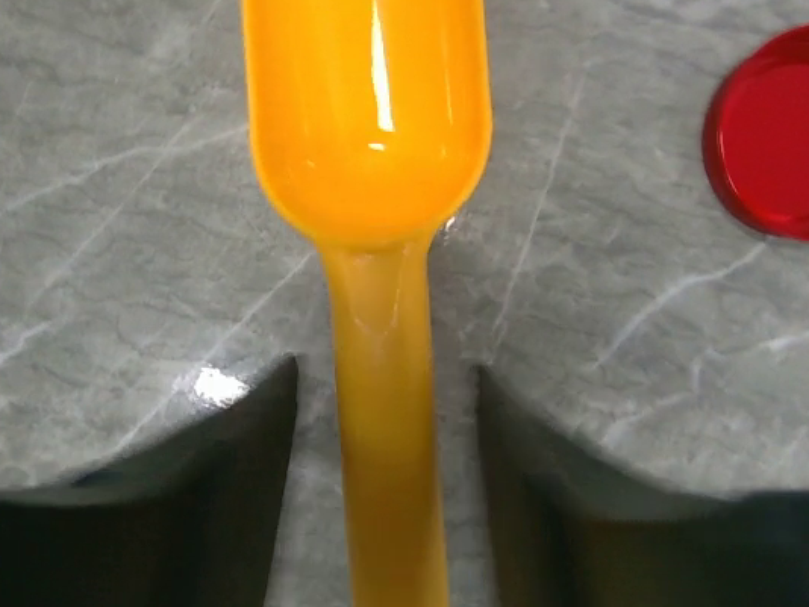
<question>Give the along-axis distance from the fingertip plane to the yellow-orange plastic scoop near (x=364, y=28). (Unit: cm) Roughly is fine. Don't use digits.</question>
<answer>four centimetres</answer>
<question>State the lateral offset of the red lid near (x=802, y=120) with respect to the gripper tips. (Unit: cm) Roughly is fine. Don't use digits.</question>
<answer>thirteen centimetres right</answer>
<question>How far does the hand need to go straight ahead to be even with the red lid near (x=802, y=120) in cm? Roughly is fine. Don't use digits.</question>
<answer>eight centimetres</answer>
